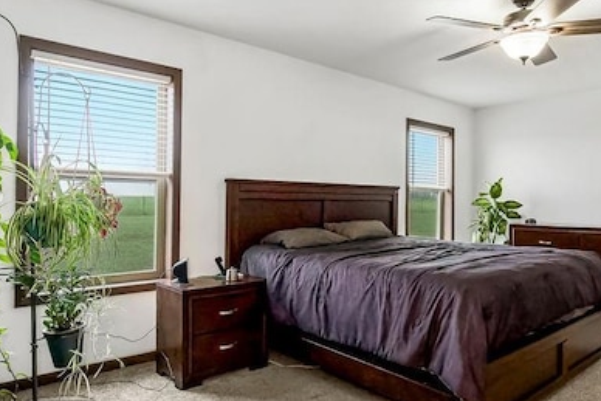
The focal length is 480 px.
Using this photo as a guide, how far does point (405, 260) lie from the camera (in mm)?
2949

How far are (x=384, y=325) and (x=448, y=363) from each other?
423 mm

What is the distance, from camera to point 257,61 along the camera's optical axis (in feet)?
13.7

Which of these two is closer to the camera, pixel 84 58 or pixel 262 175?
pixel 84 58

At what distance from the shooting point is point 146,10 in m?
3.45

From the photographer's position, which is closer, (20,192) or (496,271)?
(496,271)

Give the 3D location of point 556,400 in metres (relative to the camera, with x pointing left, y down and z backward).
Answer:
(-1.48, 1.15, -2.64)

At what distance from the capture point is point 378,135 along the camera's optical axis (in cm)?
522

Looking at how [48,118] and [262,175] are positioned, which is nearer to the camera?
[48,118]

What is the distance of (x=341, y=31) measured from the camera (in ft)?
12.3

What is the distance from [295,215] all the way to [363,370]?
182cm

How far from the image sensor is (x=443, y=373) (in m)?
2.22

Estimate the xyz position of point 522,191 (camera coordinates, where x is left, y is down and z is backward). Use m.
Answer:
(-2.87, -0.12, -5.94)

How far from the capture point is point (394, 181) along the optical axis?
539 cm

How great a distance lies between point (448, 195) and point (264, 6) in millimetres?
3791

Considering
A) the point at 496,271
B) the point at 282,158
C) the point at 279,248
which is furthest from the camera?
the point at 282,158

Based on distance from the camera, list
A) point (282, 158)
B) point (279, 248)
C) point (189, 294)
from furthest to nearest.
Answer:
1. point (282, 158)
2. point (279, 248)
3. point (189, 294)

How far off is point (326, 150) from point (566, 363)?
278 centimetres

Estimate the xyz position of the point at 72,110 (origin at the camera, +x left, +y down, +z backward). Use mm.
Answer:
(1504, -597, -3301)

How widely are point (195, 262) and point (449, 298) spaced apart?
216cm

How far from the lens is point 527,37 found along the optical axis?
284 cm

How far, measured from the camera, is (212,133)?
153 inches

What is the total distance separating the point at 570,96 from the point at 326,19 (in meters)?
3.61
